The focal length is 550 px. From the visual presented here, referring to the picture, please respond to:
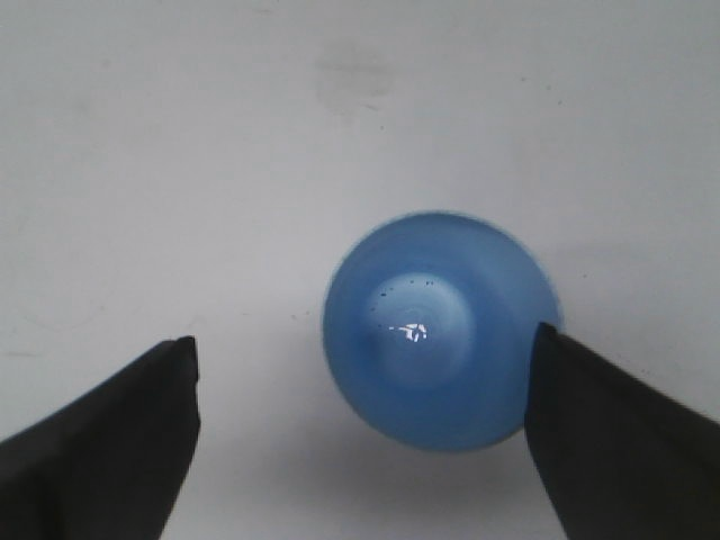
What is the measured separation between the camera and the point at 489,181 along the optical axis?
10.34 inches

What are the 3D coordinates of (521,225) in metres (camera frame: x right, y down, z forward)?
(0.075, -0.009, 0.259)

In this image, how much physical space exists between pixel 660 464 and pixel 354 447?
7.23 inches

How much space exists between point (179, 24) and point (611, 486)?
27.3cm

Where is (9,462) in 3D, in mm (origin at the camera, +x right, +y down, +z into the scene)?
(-40, 25, 64)

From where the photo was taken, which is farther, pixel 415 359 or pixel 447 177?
pixel 447 177

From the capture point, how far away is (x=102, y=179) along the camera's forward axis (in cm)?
26.1

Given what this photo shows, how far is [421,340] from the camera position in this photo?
216mm

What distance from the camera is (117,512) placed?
7.9cm

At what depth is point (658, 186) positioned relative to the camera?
0.861ft

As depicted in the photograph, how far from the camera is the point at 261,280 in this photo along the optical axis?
25.3cm

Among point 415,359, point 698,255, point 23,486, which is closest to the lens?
point 23,486

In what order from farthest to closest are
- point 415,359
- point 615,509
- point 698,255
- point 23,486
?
1. point 698,255
2. point 415,359
3. point 615,509
4. point 23,486

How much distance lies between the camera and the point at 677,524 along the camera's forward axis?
69mm

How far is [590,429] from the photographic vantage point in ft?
0.294

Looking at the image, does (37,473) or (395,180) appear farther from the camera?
(395,180)

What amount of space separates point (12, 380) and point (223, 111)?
15.3 cm

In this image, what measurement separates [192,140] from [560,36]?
0.188 m

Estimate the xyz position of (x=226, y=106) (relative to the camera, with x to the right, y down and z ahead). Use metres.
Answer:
(-0.065, -0.067, 0.268)

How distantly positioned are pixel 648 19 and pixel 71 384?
32.4 centimetres

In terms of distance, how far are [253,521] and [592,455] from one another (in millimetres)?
188

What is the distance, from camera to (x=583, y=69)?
0.897 ft

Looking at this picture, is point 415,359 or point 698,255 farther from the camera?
point 698,255
